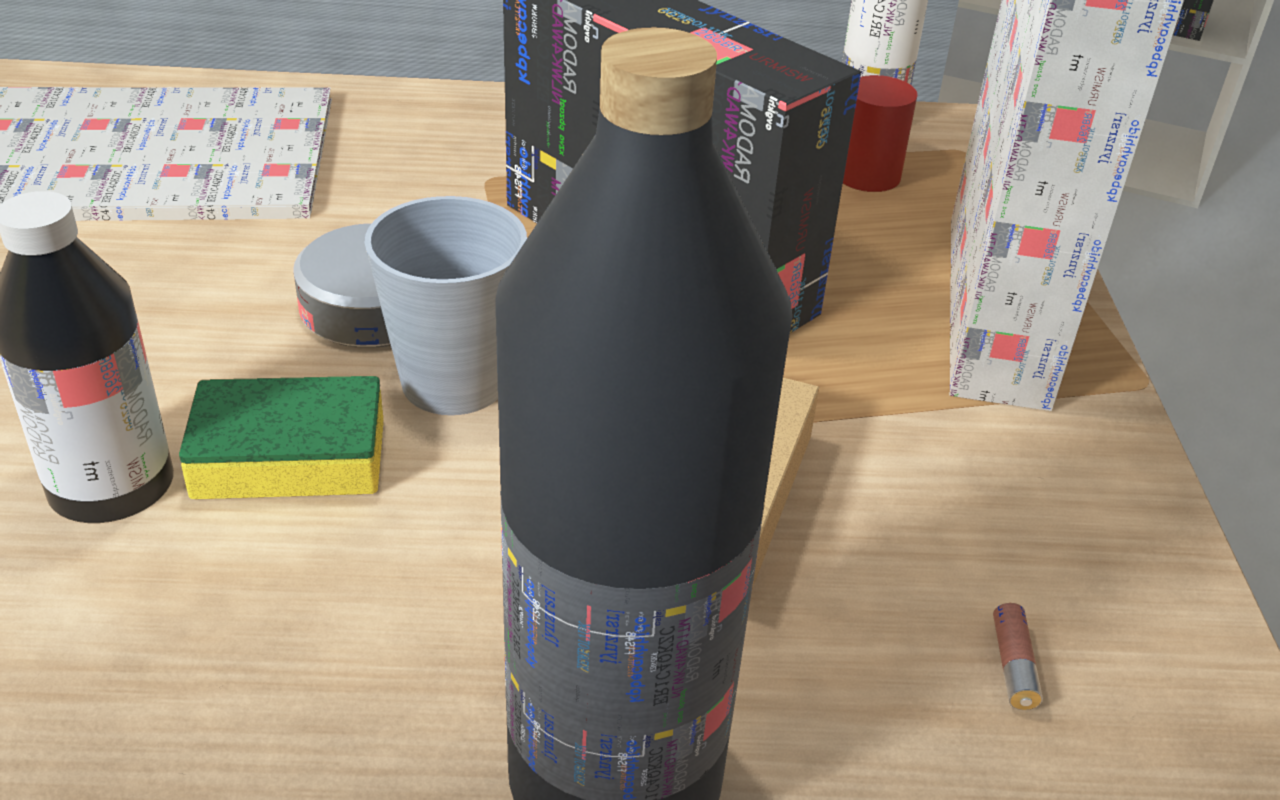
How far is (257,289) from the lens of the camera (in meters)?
0.783

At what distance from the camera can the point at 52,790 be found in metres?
0.515

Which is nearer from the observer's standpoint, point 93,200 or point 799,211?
point 799,211

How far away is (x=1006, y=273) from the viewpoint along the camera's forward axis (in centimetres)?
67.9

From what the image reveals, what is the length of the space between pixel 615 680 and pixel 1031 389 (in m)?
0.378

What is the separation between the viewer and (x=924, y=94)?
4.353 ft

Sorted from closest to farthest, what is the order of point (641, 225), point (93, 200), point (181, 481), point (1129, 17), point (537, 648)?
point (641, 225) → point (537, 648) → point (1129, 17) → point (181, 481) → point (93, 200)

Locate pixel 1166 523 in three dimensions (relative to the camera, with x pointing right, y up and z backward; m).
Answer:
(0.267, -0.063, -0.664)

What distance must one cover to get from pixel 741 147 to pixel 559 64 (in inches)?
5.60

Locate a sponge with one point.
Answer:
(283, 437)

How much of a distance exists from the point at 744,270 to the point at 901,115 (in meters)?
0.553

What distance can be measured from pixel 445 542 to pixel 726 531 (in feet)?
0.846

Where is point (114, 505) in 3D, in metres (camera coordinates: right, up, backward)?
(-0.250, -0.050, -0.624)

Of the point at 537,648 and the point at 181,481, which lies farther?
the point at 181,481

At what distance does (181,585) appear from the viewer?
0.601 metres

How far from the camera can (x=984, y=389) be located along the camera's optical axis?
72.7 cm

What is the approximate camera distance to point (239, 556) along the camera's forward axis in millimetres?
616

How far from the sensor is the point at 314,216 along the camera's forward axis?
2.786ft
